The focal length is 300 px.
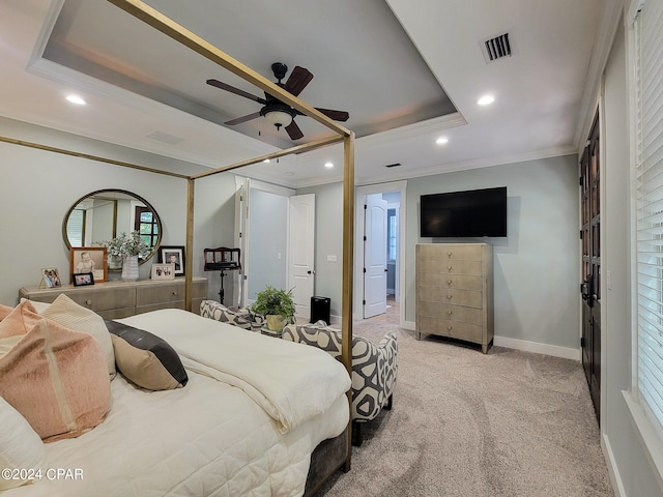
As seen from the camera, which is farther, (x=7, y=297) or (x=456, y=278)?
(x=456, y=278)

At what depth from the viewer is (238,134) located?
3412mm

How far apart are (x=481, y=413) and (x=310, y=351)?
1605 mm

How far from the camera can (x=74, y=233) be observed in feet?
10.4

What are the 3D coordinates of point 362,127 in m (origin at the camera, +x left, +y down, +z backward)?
(-0.38, -1.50, -3.74)

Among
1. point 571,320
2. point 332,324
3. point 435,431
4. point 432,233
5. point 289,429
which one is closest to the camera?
point 289,429

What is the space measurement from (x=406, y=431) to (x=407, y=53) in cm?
278

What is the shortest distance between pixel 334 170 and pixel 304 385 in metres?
4.05

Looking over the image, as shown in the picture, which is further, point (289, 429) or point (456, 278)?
point (456, 278)

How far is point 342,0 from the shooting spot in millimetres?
1839

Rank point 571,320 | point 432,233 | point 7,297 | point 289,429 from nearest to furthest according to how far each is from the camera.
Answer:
point 289,429, point 7,297, point 571,320, point 432,233

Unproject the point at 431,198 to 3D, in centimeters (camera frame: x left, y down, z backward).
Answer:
(-145, -73, -438)

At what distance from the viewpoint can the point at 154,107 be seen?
9.02ft

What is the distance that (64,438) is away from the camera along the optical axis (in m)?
0.93

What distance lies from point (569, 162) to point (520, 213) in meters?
0.75

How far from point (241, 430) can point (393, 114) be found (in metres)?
3.32

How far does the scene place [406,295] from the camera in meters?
4.67

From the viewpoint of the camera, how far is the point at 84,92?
2.41 m

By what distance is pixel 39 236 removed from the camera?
9.68ft

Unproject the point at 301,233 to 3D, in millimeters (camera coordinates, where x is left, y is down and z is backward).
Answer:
(542, -276, -5531)

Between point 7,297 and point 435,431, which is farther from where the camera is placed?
point 7,297

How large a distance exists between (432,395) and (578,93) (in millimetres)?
2720

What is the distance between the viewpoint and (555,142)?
11.1 ft
